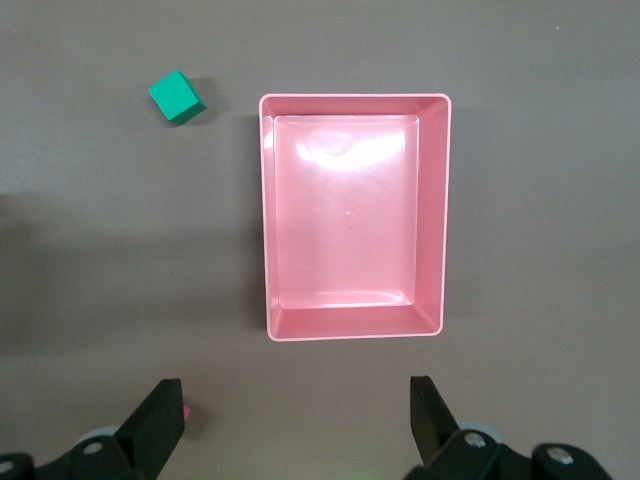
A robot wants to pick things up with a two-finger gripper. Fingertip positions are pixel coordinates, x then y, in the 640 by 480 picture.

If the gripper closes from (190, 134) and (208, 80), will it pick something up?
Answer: No

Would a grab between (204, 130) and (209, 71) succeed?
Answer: No

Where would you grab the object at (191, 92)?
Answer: [[159, 112], [202, 86]]

